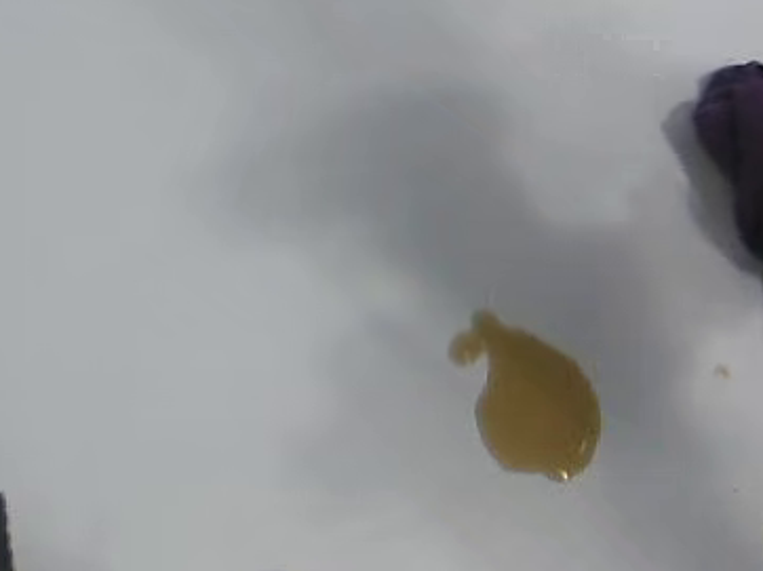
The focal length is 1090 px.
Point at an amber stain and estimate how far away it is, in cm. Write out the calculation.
Pixel: (538, 409)
Edges: (487, 312), (569, 476)
Apparent size = √((569 − 487)² + (476 − 312)²) = 183 px
Real size ≈ 5.9 cm
Depth = focal length × real size / apparent size = 1090 × 5.9 / 183 = 35.1 cm
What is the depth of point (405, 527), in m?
0.321
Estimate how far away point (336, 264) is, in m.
0.337
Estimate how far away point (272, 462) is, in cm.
31.0
